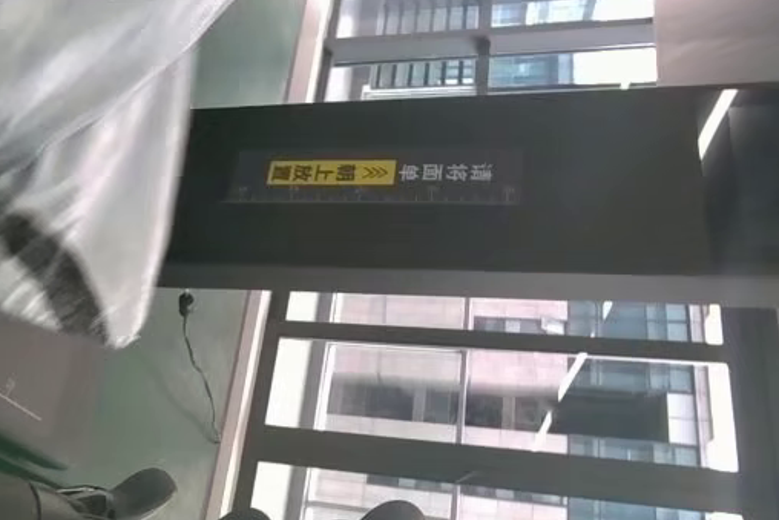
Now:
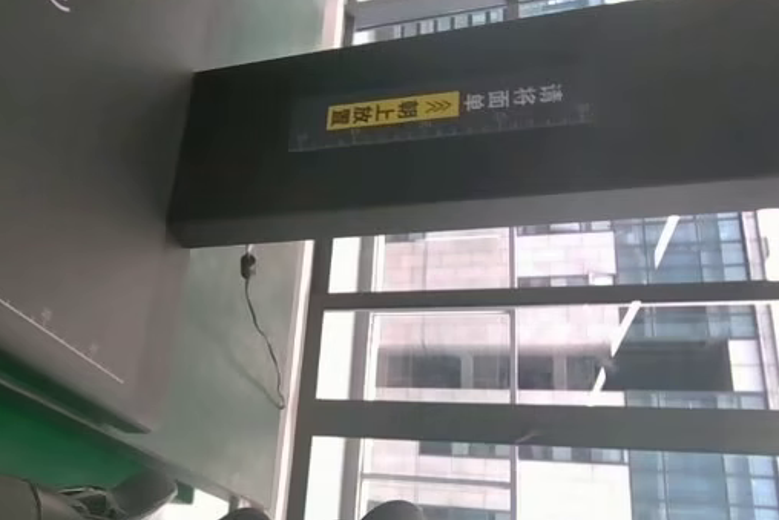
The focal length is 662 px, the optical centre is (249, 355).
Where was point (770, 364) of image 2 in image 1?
[704, 419]
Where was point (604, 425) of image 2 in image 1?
[545, 471]
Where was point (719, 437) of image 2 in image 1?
[650, 490]
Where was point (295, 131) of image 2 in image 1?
[236, 182]
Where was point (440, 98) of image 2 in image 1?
[378, 165]
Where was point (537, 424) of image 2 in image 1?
[480, 465]
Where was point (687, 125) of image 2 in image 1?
[602, 217]
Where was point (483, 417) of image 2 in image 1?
[429, 455]
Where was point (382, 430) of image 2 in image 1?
[328, 461]
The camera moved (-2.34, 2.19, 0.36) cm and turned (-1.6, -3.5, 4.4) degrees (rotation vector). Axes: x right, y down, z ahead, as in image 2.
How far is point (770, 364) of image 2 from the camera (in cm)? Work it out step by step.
Match in image 1: (704, 419)
Lens distortion: too large to triangulate
Depth ≈ 281.7 cm
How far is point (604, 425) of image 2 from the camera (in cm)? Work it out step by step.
Match in image 1: (545, 471)
Lens distortion: small
With the camera's turn undone = (545, 471) rotated by (1.6, 3.5, -4.4) degrees = (601, 430)
Disparity in y = 430 - 425 = 5 px, too small to triangulate
Depth ≈ 304.1 cm
